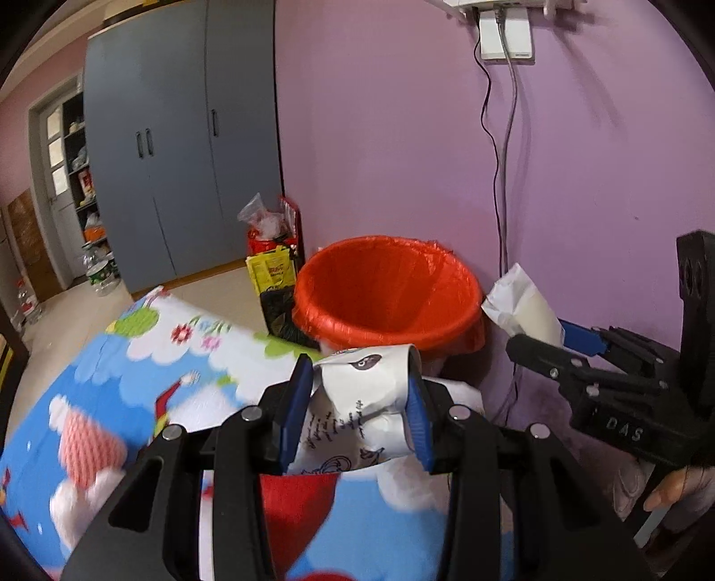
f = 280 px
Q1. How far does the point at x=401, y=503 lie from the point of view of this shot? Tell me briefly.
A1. The point at x=401, y=503 sits about 17.3 cm away.

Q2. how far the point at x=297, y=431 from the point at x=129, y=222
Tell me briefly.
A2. I'd say 180.8 cm.

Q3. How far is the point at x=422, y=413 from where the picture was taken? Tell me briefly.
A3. Around 8.0 cm.

